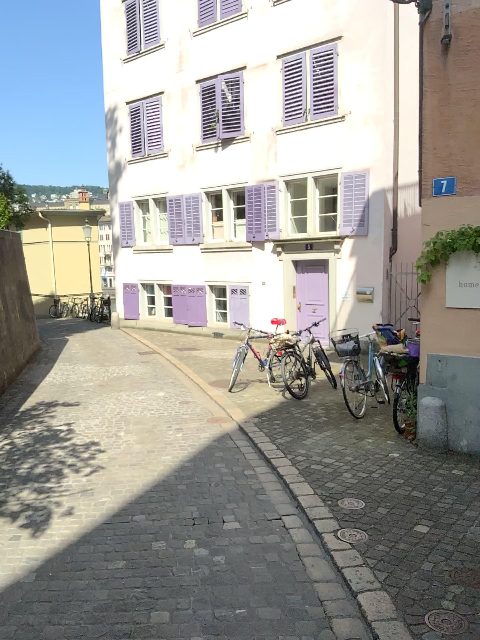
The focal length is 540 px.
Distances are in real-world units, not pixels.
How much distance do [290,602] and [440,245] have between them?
3322 mm

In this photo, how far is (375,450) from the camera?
4.95 meters

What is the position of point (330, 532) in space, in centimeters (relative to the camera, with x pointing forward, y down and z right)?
(336, 135, 56)

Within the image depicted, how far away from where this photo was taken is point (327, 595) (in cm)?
272

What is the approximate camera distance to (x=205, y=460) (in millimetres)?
4801

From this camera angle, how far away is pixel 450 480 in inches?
165

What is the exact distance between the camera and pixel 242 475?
14.5ft

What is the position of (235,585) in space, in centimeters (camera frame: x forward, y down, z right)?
(282, 141, -3)

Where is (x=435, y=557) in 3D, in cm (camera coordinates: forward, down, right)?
(298, 133, 108)

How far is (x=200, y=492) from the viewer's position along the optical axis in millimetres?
4070

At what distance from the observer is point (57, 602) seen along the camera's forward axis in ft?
8.66

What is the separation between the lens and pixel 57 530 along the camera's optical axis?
135 inches

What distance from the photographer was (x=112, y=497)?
3.97 metres

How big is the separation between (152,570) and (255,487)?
134 cm
